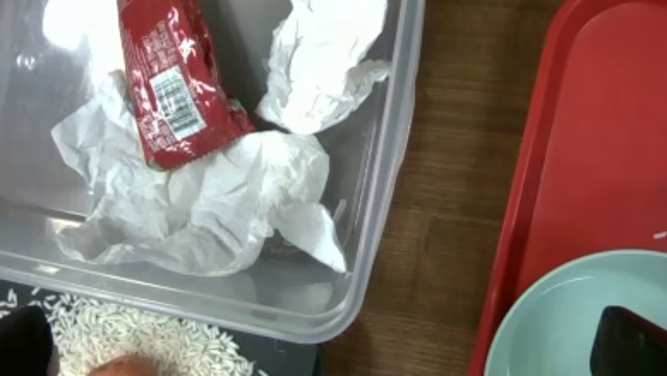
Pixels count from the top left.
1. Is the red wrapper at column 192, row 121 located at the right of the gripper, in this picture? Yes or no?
No
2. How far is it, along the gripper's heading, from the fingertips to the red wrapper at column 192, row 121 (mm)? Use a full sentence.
Ignoring sideways offset, the red wrapper at column 192, row 121 is ahead of the fingertips along the approach axis by 169 millimetres.
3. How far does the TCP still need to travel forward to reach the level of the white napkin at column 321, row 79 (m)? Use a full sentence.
In the pointing direction, the distance still to close between the jaws and the white napkin at column 321, row 79 is 0.170 metres.
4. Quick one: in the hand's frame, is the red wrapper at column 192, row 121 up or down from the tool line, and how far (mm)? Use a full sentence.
In the gripper frame, the vertical correction needed to align with the red wrapper at column 192, row 121 is 36 millimetres down.
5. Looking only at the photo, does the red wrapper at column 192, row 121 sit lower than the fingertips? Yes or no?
No.
